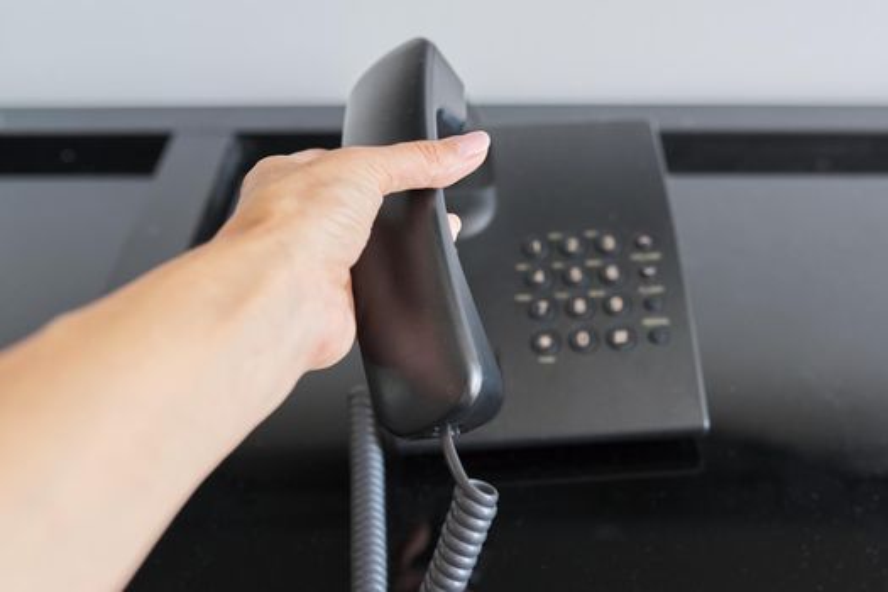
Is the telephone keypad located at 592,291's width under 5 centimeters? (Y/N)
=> N
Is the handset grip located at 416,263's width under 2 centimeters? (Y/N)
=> N
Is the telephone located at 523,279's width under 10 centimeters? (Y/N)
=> N
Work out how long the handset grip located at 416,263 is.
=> Physically, the handset grip located at 416,263 is about 19.0 centimeters in length.
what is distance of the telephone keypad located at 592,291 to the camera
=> The telephone keypad located at 592,291 has a depth from the camera of 81.5 centimeters.
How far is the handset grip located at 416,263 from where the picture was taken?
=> The depth of the handset grip located at 416,263 is 74.3 centimeters.
